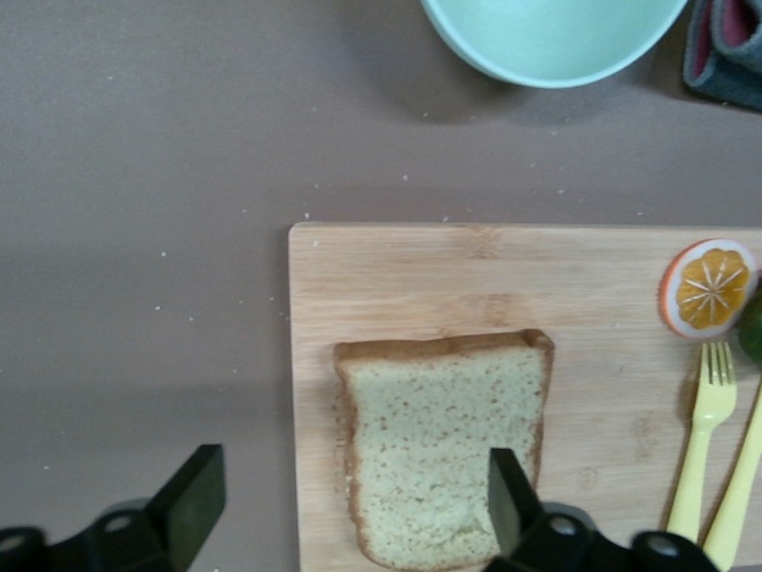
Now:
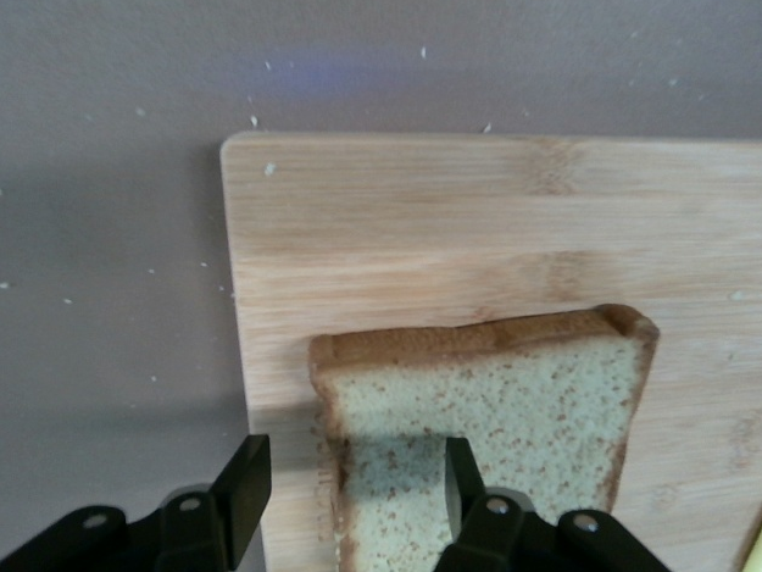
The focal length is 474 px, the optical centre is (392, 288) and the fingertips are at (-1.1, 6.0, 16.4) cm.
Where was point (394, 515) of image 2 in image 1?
[384, 464]
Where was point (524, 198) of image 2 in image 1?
[466, 260]
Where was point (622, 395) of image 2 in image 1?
[534, 387]
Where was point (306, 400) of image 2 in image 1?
[331, 386]
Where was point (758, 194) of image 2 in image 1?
[620, 259]
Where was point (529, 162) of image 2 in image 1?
[467, 240]
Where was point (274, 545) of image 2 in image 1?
[305, 493]
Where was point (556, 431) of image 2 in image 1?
[491, 410]
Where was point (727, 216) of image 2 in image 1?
[601, 273]
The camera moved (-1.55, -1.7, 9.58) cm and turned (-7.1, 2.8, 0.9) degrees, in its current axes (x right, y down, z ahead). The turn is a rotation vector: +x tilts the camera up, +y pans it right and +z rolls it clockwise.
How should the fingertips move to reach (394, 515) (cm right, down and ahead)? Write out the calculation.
Match in image 1: (384, 464)
Lens distortion: small
With the camera's turn undone = (384, 464) rotated by (7.1, -2.8, -0.9) degrees = (364, 400)
Parallax in y = 400 - 515 = -115 px
Pixels from centre = 400 - 288 = 112 px
Depth = (focal length * move down - pixels from centre * move ahead) / parallax = (474 * (-1.7) - 112 * 9.58) / (-115) = (-805.8 - 1072.96) / (-115) = -1878.76 / (-115) = 16.3 cm
Right of the camera = (x - centre x) * depth / focal length = (394 - 392) * 16.3 / 474 = 0.1 cm
Down from the camera = (y - centre y) * depth / focal length = (515 - 288) * 16.3 / 474 = 7.8 cm
From the fingertips = (right, down, depth) - fingertips = (0.1, 7.8, 16.3) - (-1.1, 6.0, 16.4) = (1.2, 1.8, -0.1) cm
Between the fingers? no
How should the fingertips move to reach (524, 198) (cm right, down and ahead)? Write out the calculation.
Match in image 1: (466, 260)
Lens distortion: small
With the camera's turn undone = (466, 260) rotated by (7.1, -2.8, -0.9) degrees = (442, 200)
Parallax in x = 442 - 524 = -82 px
Pixels from centre = 442 - 392 = 50 px
Depth = (focal length * move right - pixels from centre * move ahead) / parallax = (474 * (-1.55) - 50 * 9.58) / (-82) = (-734.7 - 479) / (-82) = -1213.7 / (-82) = 14.8 cm
Right of the camera = (x - centre x) * depth / focal length = (524 - 392) * 14.8 / 474 = 4.1 cm
Down from the camera = (y - centre y) * depth / focal length = (198 - 288) * 14.8 / 474 = -2.8 cm
From the fingertips = (right, down, depth) - fingertips = (4.1, -2.8, 14.8) - (-1.1, 6.0, 16.4) = (5.2, -8.8, -1.6) cm
Between the fingers? no
